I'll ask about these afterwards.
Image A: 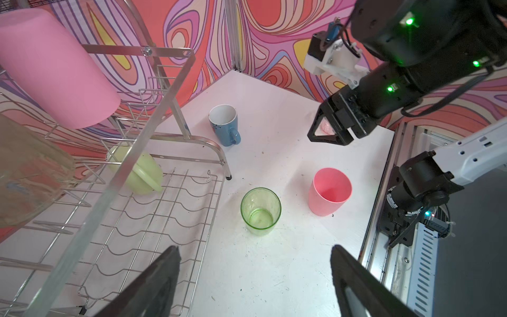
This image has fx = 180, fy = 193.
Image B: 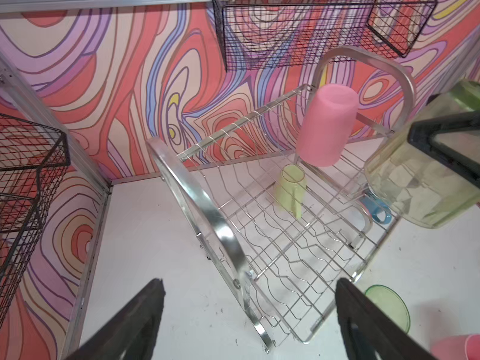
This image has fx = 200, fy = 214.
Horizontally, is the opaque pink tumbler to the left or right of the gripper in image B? Right
